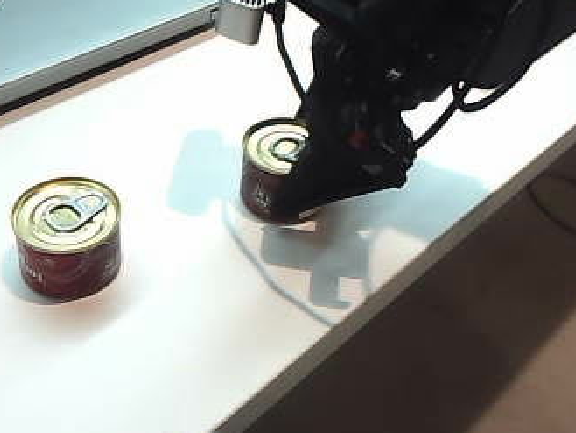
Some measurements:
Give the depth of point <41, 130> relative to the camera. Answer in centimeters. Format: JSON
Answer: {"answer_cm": 50.1}
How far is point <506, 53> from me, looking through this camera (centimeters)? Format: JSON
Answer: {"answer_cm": 62.4}
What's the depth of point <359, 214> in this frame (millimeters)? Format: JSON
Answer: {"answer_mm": 475}
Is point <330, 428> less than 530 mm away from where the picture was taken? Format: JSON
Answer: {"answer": false}
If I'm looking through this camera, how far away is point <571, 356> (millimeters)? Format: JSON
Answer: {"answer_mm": 1456}
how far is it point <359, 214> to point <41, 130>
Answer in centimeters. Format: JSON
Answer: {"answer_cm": 20.9}
